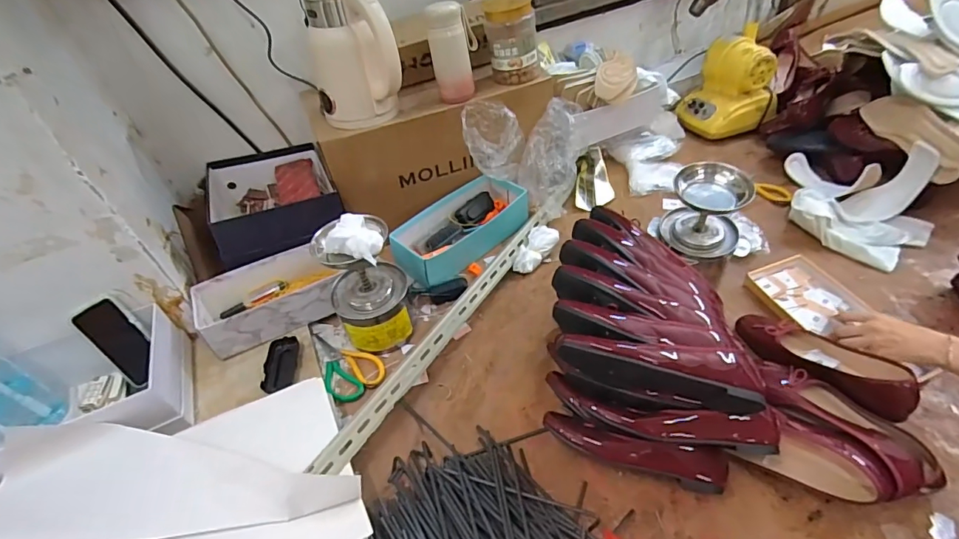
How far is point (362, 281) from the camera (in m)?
0.78
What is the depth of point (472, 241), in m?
1.01
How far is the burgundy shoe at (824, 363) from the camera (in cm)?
77.0
